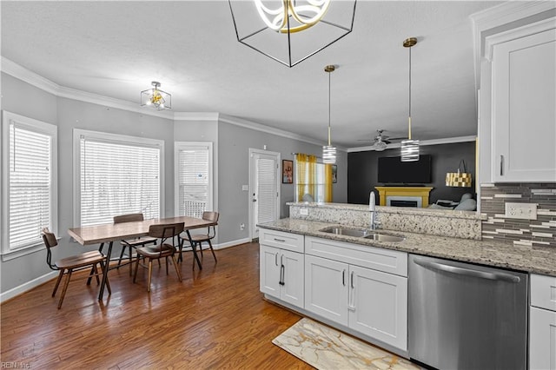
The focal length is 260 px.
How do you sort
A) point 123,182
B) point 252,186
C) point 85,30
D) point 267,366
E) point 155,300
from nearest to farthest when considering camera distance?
point 267,366, point 85,30, point 155,300, point 123,182, point 252,186

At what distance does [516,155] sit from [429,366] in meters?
1.53

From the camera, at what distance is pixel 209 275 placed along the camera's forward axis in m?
3.61

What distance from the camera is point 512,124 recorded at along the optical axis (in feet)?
5.51

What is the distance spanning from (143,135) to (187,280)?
2.59m

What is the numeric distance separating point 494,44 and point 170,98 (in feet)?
12.7

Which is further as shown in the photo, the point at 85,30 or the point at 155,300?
the point at 155,300

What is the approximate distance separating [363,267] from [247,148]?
3.95 metres

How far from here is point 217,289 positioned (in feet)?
10.3

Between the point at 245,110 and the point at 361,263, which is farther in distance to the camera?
the point at 245,110

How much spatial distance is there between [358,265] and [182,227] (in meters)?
2.24

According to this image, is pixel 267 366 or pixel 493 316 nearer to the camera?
pixel 493 316

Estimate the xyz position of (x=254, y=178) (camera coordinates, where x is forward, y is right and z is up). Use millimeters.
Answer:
(5688, -505, 143)

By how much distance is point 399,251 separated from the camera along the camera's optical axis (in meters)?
1.88

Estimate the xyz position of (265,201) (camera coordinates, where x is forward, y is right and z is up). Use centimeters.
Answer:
(595, -29, -39)

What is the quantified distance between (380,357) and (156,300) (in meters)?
2.30

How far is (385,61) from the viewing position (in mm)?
2762

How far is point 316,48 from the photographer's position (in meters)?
2.49

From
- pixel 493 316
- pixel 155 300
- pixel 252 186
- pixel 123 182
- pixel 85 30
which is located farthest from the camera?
pixel 252 186

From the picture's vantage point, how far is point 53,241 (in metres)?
2.76

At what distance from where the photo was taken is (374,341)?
2.07 meters

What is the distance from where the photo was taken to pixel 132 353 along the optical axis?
1.99m

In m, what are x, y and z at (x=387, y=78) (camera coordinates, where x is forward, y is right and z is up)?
(3.23, 1.37, 1.32)
